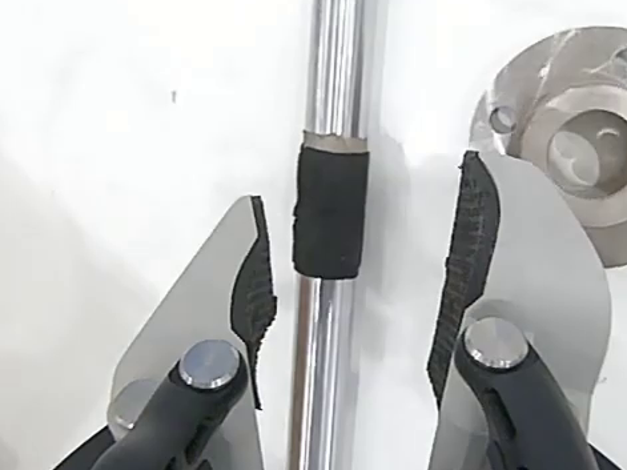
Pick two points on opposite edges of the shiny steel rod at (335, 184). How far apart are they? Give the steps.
Real size ~ 1.7 cm
Opposite edges: (299, 182), (366, 187)
Apparent size = sqrt((366 - 299)**2 + (187 - 182)**2) = 67 px
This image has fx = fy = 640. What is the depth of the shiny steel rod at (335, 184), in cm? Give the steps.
Distance = focal length * real size / apparent size = 640 * 1.7 / 67 = 16.2 cm
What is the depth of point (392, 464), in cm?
18.0
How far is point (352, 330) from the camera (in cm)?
17.5
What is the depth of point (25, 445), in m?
0.226
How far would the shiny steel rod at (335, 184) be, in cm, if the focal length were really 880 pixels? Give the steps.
Distance = focal length * real size / apparent size = 880 * 1.7 / 67 = 22.3 cm
